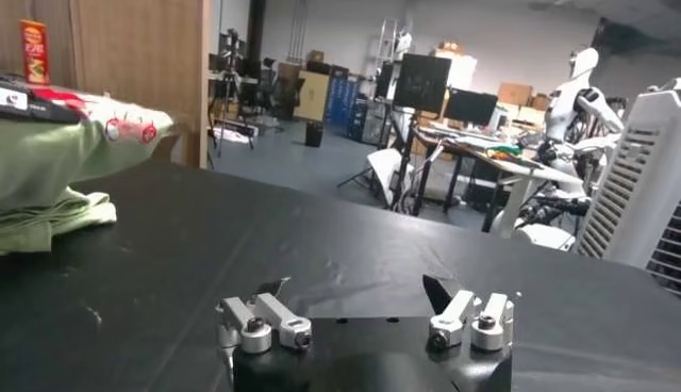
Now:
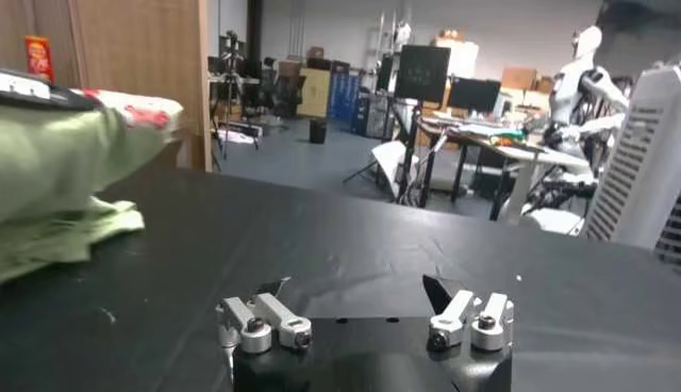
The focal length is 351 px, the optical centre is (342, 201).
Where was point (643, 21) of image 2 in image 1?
[636, 46]
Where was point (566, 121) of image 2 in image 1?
[561, 139]
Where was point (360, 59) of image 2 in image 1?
[359, 65]
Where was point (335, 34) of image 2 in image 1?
[336, 39]
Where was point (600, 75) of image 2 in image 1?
[596, 95]
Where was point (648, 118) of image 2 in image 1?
[644, 140]
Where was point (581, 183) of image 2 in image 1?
[575, 200]
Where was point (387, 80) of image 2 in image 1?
[386, 87]
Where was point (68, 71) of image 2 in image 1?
[64, 59]
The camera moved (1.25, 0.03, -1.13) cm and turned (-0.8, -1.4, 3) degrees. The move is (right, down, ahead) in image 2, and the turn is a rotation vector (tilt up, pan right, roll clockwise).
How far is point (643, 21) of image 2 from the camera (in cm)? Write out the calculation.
Match in image 1: (636, 46)
Lens distortion: small
Without the rotation = (636, 46) rotated by (0.8, 1.4, -3) degrees = (644, 21)
Disparity in x = 644 - 643 = 1 px, too small to triangulate
Estimated depth ≈ 625.5 cm
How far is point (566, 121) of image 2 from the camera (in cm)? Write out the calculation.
Match in image 1: (561, 139)
Lens distortion: small
Without the rotation = (561, 139) rotated by (0.8, 1.4, -3) degrees = (570, 121)
Disparity in x = 570 - 566 = 4 px, too small to triangulate
Estimated depth ≈ 238.7 cm
